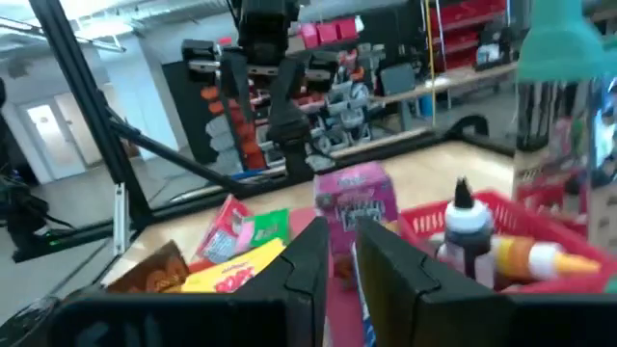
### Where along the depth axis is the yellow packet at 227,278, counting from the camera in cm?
~16.4 cm

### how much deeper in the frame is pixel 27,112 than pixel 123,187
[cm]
~309.5 cm

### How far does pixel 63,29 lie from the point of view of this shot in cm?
~56.0 cm

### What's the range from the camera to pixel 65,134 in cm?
~386.2 cm

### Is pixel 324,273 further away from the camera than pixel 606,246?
No

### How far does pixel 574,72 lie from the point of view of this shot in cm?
~22.7 cm

